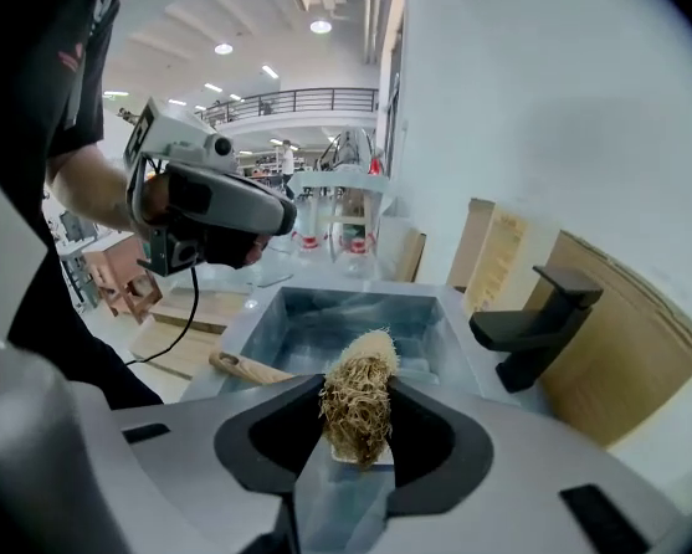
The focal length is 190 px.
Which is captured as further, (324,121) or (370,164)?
(324,121)

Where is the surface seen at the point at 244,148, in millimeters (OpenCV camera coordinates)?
(-3653, -4584, 5593)

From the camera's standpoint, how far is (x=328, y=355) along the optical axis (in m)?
0.390

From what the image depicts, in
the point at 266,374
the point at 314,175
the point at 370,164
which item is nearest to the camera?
the point at 266,374

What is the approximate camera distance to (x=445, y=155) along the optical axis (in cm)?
69.7

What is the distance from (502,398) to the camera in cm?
17.4

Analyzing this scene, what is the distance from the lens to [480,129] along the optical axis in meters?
0.435

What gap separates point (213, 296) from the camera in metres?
1.527

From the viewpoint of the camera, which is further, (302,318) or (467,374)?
(302,318)

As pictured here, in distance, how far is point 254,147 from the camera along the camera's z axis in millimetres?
5558

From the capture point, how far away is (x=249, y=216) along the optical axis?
0.112 m

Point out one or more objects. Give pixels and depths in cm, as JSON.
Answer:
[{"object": "scrubber", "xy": [359, 404], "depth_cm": 8.8}, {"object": "handle", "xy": [252, 369], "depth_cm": 21.7}, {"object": "sink", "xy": [338, 324], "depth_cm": 43.9}]

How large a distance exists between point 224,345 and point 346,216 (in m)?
1.284

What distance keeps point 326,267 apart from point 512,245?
2.732ft

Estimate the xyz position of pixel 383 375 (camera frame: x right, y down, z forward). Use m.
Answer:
(0.020, 0.054, 0.094)

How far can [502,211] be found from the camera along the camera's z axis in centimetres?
22.5

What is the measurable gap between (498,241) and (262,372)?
0.390 metres

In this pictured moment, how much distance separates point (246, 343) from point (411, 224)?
1.111m
